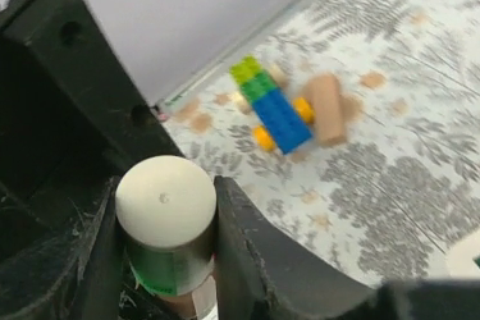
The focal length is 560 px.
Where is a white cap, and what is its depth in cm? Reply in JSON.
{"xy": [167, 199], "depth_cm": 12.4}
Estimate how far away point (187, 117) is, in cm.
66.7
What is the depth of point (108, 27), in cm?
69.5
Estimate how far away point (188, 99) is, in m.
0.70
